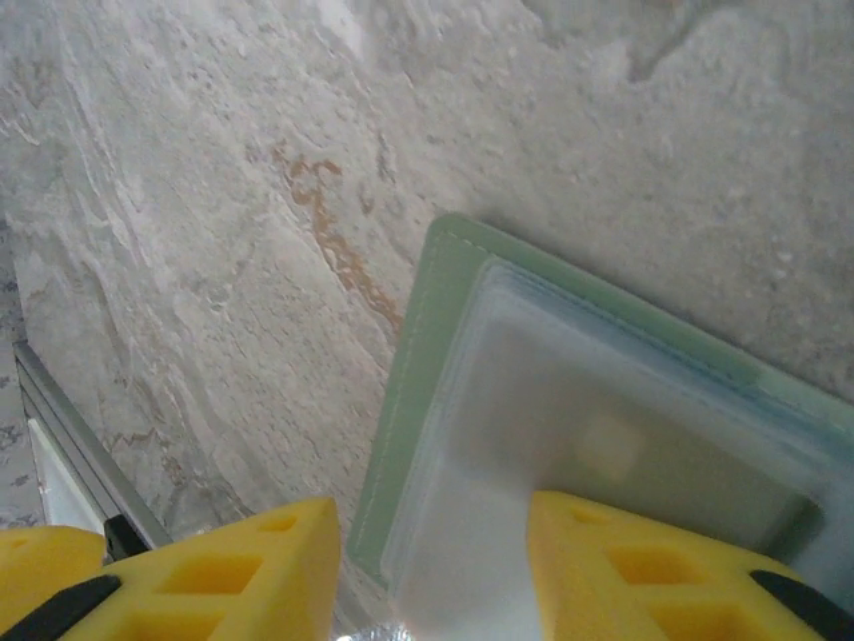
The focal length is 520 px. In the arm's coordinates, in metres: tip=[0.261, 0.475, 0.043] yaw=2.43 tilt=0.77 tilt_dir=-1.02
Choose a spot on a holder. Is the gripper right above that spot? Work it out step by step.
Holder: at (414, 374)
Where the gripper would land: (487, 483)
Error right in the picture: about -0.023 m
Error up in the picture: about 0.017 m
Picture right, in the arm's axes = (cos(yaw), sin(yaw)) = (cos(2.43), sin(2.43)) = (-0.757, 0.653)
Picture up, in the arm's axes = (-sin(yaw), cos(yaw)) = (-0.653, -0.757)
Move = error right * picture right + error up * picture up = -0.023 * (-0.757, 0.653) + 0.017 * (-0.653, -0.757) = (0.006, -0.028) m
Goal = tip + move = (0.261, 0.475) + (0.006, -0.028) = (0.267, 0.447) m
Length of the move = sqrt(0.006^2 + (-0.028)^2) = 0.029 m
Lined up (within 0.02 m)? 0.029 >= 0.02, so no
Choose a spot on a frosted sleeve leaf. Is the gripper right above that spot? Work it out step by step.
Frosted sleeve leaf: at (487, 533)
Where the gripper would land: (487, 483)
Error right in the picture: about 0.000 m
Error up in the picture: about -0.012 m
Picture right, in the arm's axes = (cos(yaw), sin(yaw)) = (cos(2.43), sin(2.43)) = (-0.757, 0.653)
Picture up, in the arm's axes = (-sin(yaw), cos(yaw)) = (-0.653, -0.757)
Move = error right * picture right + error up * picture up = 0.000 * (-0.757, 0.653) + (-0.012) * (-0.653, -0.757) = (0.008, 0.009) m
Goal = tip + move = (0.261, 0.475) + (0.008, 0.009) = (0.269, 0.484) m
Length of the move = sqrt(0.008^2 + 0.009^2) = 0.012 m
Lined up (within 0.02 m)? 0.012 < 0.02, so yes
